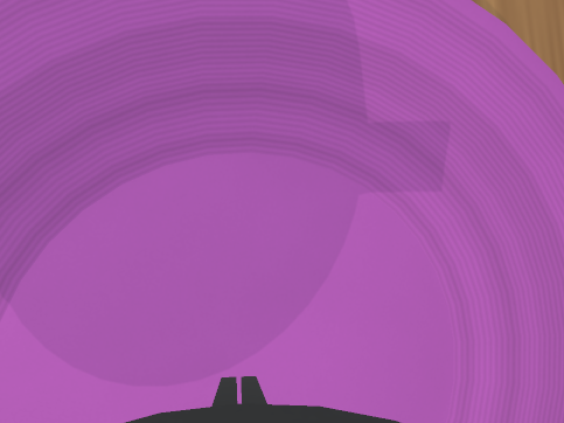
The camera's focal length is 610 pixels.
(1) Which one is less deep in the scene, the point at (348, 159) or the point at (151, 28)?
Solution: point at (151, 28)
(2) The point at (434, 407) vs the plate @ (236, 210): is the first one nearer the camera?
Solution: No.
(3) which one closer to camera, the point at (101, 389) or the point at (427, 397)?
Solution: point at (101, 389)
(4) Length of the straight line joining the point at (101, 389) and the plate @ (236, 210) in cm?
Solution: 5.0
(5) The point at (151, 28) is how far from the point at (173, 270) in cm?
Solution: 5.2
(6) If I'm looking through this camera, how far away is the point at (555, 67) in cm?
Solution: 16.4
(7) Report the point-to-point distance between the point at (434, 407) and the point at (427, 397). (in cm)
Solution: 0.3
(8) Let me know whether the point at (173, 270) is farther from the camera than 30 centimeters.
Solution: No.
